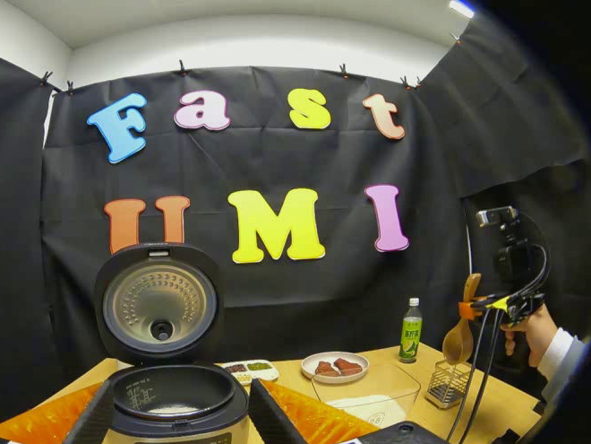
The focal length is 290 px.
Q1. Between the surface at (355, 131) and the surface at (76, 62), what's the distance (centimeters)? Tell me briefly.
A1. Close to 158.9 cm.

Q2. Between the surface at (153, 114) and the surface at (365, 157), what's the distance (centimeters)? Tell me briefly.
A2. Close to 91.2 cm.

Q3. Between the surface at (98, 93) and the surface at (345, 130), what's the distance (centimeters)? Tell me briefly.
A3. Close to 110.9 cm.

Q4. Ranking the surface at (345, 130) and the surface at (153, 114) by distance from the camera, which comes out farther? Tell me briefly.
A4. The surface at (345, 130), it's more distant.

Q5. Camera-to-surface at (91, 199) range (centimeters)? Tell me briefly.
A5. The surface at (91, 199) sits about 88.0 cm away.

Q6. How much distance separates the camera from the surface at (365, 157) (centimeters)? Tell me briefly.
A6. 120.1 cm or so.

Q7. What's the range from the camera to the surface at (355, 131) (centimeters)? Tell me briefly.
A7. Approximately 122.8 cm.

